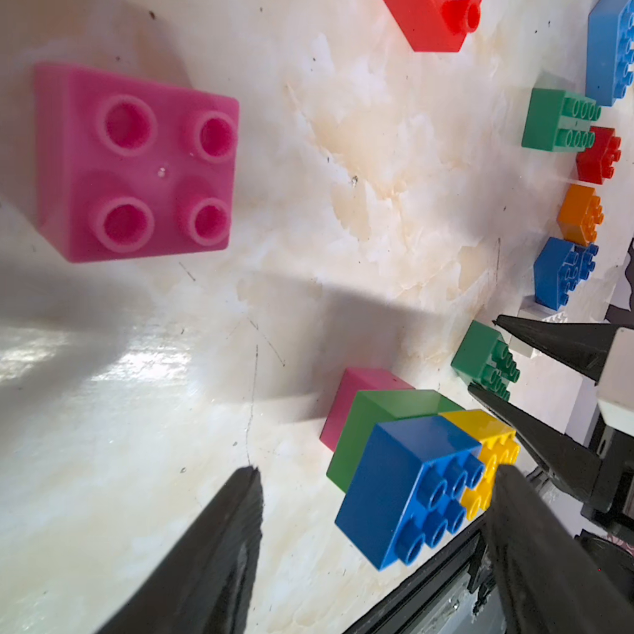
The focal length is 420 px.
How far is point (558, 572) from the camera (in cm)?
6.4
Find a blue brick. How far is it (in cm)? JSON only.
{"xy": [419, 467], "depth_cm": 11.8}
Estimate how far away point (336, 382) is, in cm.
17.1
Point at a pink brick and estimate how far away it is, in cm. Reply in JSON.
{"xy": [135, 141], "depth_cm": 7.1}
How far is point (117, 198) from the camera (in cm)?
7.0
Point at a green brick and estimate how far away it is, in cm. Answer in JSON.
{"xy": [486, 366], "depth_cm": 25.0}
